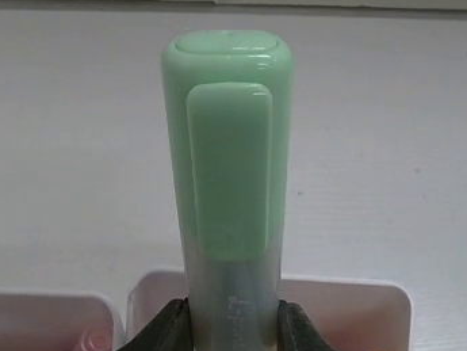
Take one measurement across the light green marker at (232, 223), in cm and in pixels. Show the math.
Real span: about 2.3 cm
Endpoints: (179, 223), (283, 223)
Span in pixels = 283 - 179 = 104 px
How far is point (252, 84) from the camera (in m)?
0.092
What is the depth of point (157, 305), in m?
0.180
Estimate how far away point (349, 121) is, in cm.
37.6
